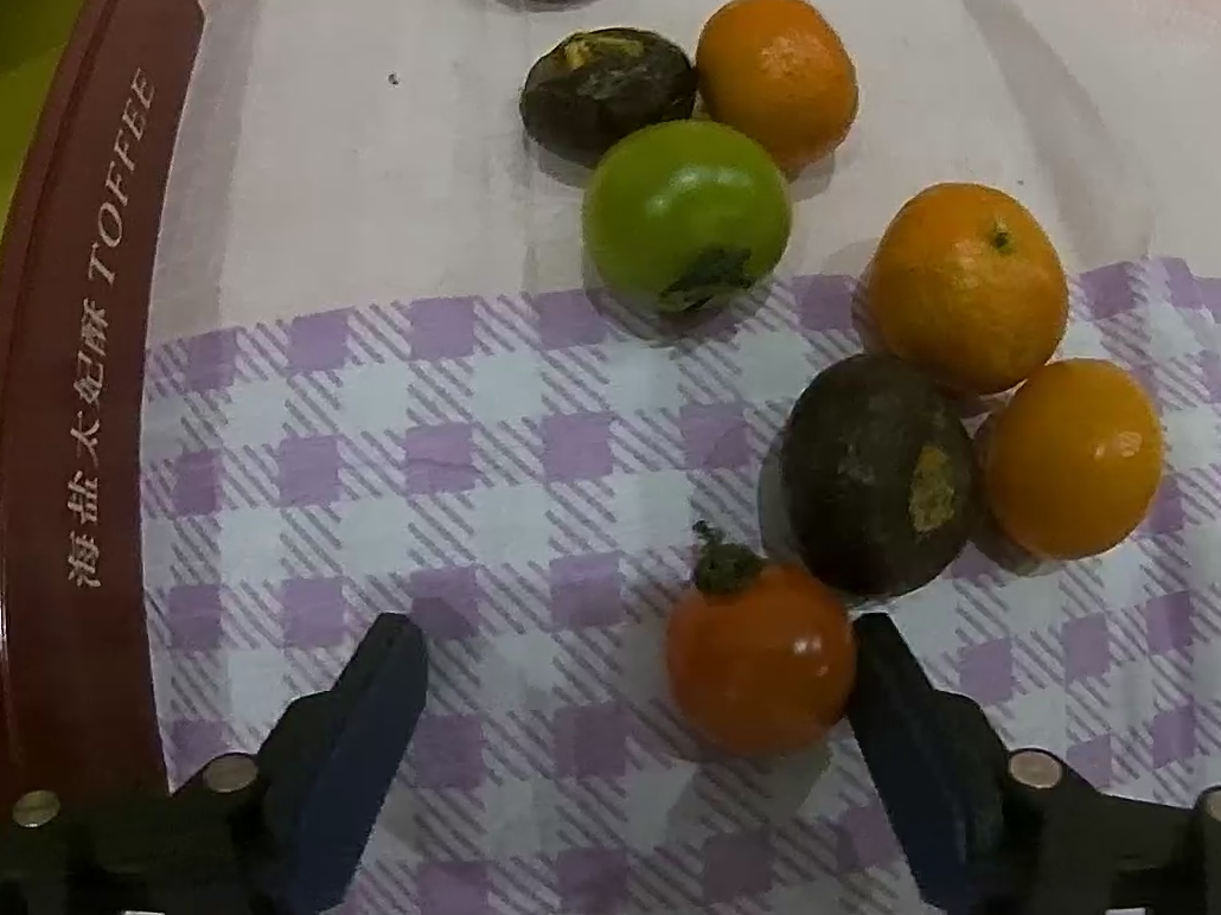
is the red tomato at pixel column 762, row 637 thinner than 0.6 inches across
No.
What's the distance from my viewpoint to the red tomato at pixel column 762, row 637? (Unit: inches) Leave out the unit.
3.9
The small orange at pixel column 769, row 59 is how far from the camera? (Unit: inches) Leave out the unit.
4.9
Next, the distance between the small orange at pixel column 769, row 59 and the red tomato at pixel column 762, row 637. (Unit: inches) Leave out the unit.
4.0
